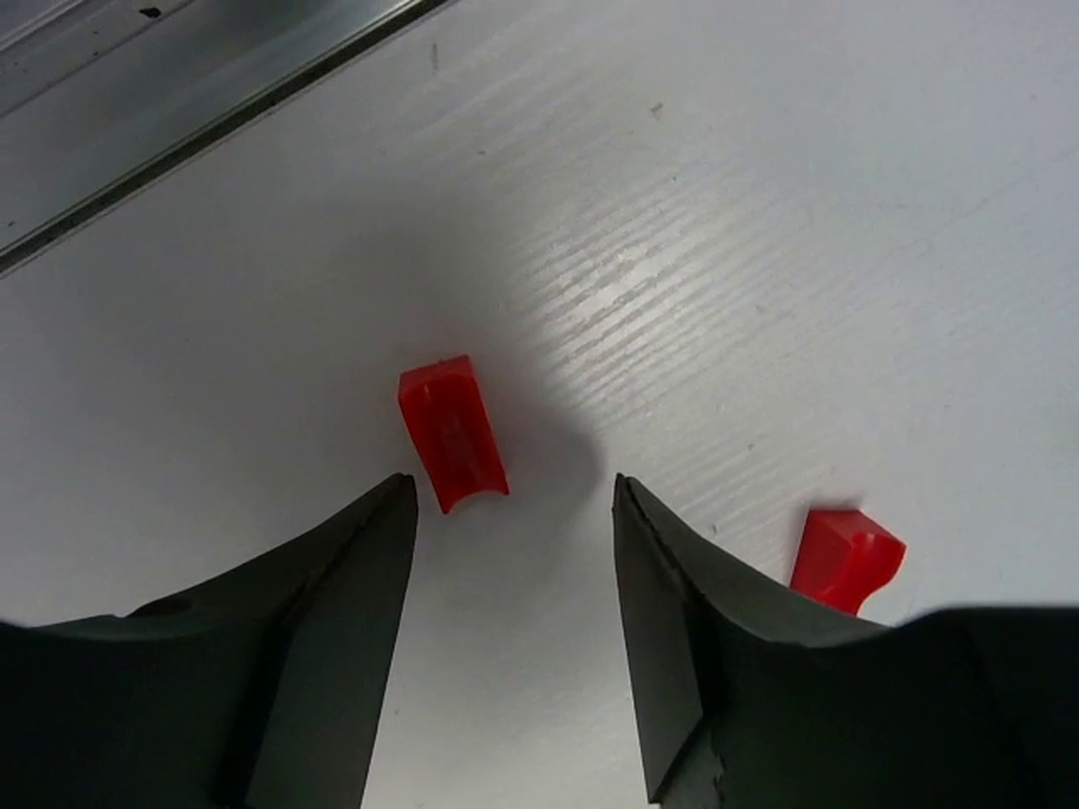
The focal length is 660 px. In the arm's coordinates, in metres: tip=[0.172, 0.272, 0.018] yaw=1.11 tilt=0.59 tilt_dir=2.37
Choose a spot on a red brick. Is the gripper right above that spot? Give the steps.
Red brick: at (450, 430)
Where the gripper would land: (510, 482)
Gap right in the image ≈ -0.013 m
Gap up in the image ≈ 0.015 m
Image right, in the arm's axes = (cos(yaw), sin(yaw)) = (cos(1.11), sin(1.11)) = (0.445, 0.896)
Image up, in the arm's axes = (-sin(yaw), cos(yaw)) = (-0.896, 0.445)
Move = gap right · image right + gap up · image up = -0.013 · (0.445, 0.896) + 0.015 · (-0.896, 0.445) = (-0.019, -0.005) m
Goal = tip + move = (0.172, 0.272) + (-0.019, -0.005) = (0.153, 0.267) m
Length of the move = √((-0.019)² + (-0.005)²) = 0.01965 m
Lined up (within 0.02 m)? 0.01965 < 0.02, so yes
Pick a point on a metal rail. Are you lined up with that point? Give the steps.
Metal rail: at (186, 101)
Where the gripper would land: (510, 482)
Gap right in the image ≈ -0.059 m
Gap up in the image ≈ 0.079 m
Image right, in the arm's axes = (cos(yaw), sin(yaw)) = (cos(1.11), sin(1.11)) = (0.445, 0.896)
Image up, in the arm's axes = (-sin(yaw), cos(yaw)) = (-0.896, 0.445)
Move = gap right · image right + gap up · image up = -0.059 · (0.445, 0.896) + 0.079 · (-0.896, 0.445) = (-0.097, -0.018) m
Goal = tip + move = (0.172, 0.272) + (-0.097, -0.018) = (0.075, 0.254) m
Length of the move = √((-0.097)² + (-0.018)²) = 0.099 m
Lined up (within 0.02 m)? 0.099 ≥ 0.02, so no
